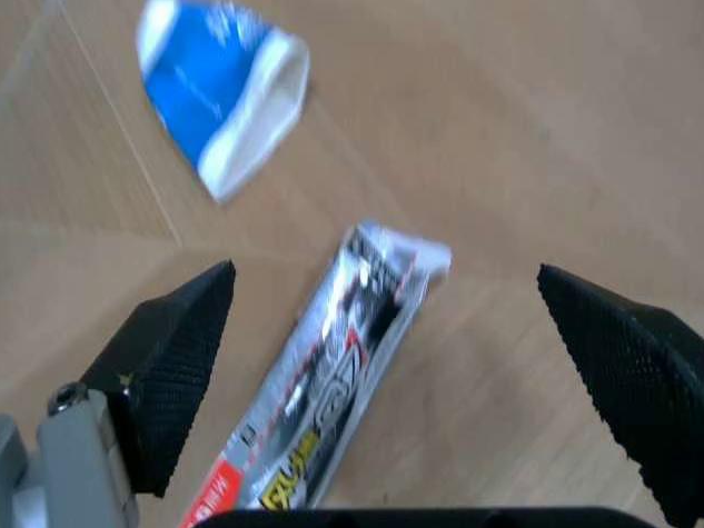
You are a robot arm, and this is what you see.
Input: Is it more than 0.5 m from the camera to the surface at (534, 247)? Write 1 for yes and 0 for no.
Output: 0
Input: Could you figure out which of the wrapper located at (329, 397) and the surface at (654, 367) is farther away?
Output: wrapper located at (329, 397)
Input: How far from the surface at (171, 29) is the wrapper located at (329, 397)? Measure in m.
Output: 0.245
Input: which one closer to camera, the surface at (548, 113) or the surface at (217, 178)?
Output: surface at (217, 178)
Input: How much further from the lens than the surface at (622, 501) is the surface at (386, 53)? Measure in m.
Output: 0.133
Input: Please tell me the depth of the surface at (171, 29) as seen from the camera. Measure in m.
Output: 0.279
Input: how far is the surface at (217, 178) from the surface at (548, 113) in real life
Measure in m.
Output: 0.301
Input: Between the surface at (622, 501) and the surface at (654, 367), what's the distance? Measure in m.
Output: 0.211
